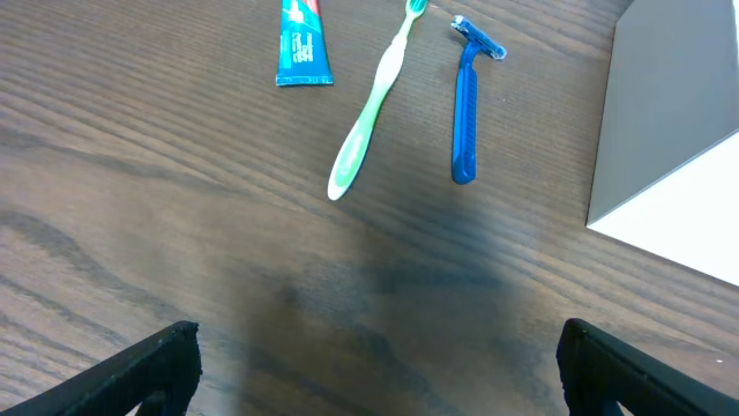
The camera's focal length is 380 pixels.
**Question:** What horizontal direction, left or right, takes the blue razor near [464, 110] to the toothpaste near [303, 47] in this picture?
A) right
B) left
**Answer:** B)

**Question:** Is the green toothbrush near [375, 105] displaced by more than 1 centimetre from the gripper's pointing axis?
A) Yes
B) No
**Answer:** A)

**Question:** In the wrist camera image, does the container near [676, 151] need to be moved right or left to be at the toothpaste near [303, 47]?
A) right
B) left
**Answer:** B)

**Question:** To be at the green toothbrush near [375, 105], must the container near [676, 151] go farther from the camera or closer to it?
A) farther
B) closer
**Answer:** A)

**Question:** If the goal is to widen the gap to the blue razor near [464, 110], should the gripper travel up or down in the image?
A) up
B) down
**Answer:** B)

